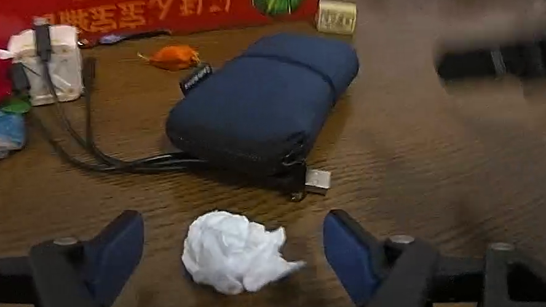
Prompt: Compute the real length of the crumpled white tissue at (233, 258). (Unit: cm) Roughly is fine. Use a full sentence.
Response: From one end to the other, the crumpled white tissue at (233, 258) is roughly 4 centimeters.

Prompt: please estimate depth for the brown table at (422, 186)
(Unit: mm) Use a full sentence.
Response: The brown table at (422, 186) is at a depth of 216 millimeters.

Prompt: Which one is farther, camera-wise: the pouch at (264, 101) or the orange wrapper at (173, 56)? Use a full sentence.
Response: In terms of distance to the camera, between the pouch at (264, 101) and the orange wrapper at (173, 56) the larger belongs to the orange wrapper.

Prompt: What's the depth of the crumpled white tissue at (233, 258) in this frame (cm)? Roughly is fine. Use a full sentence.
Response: From the viewpoint of this photo, the crumpled white tissue at (233, 258) is 16 centimeters away.

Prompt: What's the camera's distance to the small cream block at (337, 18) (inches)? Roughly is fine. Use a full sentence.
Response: The distance between the lens and the small cream block at (337, 18) is 14 inches.

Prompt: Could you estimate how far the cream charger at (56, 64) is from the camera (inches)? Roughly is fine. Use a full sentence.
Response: The cream charger at (56, 64) has a depth from the camera of 10 inches.

